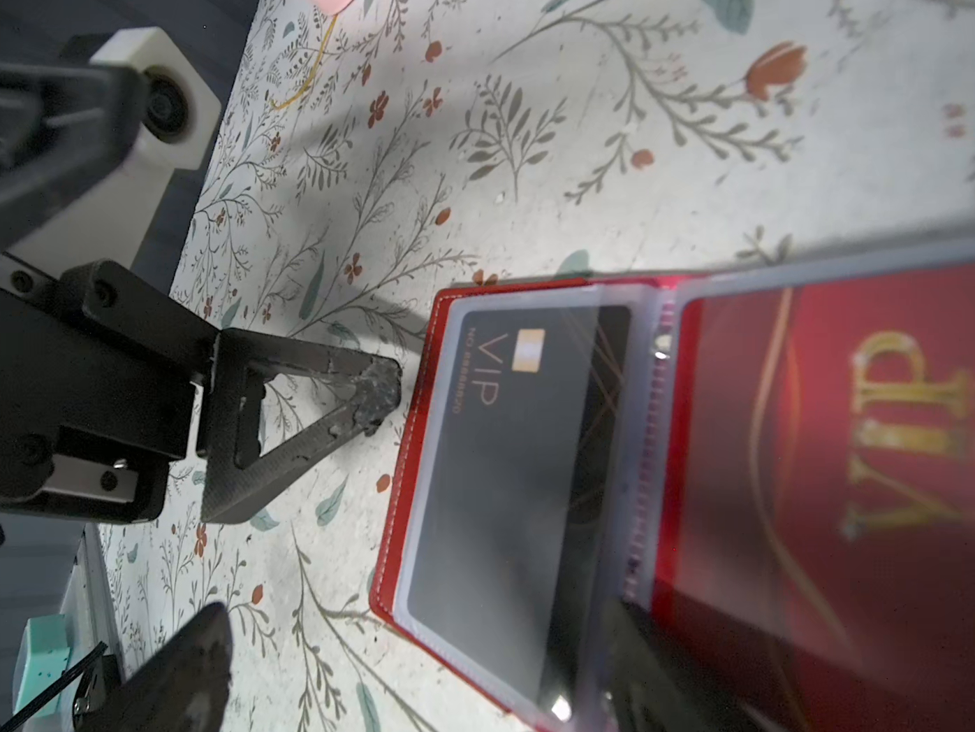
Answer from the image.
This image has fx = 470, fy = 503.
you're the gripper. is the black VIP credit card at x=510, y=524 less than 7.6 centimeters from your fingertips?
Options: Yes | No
Yes
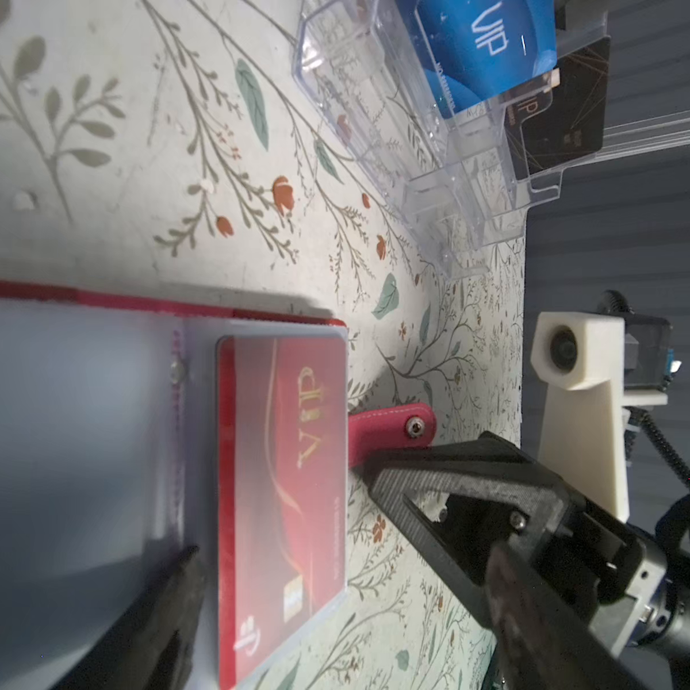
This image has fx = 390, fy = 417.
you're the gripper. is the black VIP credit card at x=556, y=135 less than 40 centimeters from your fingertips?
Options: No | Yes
Yes
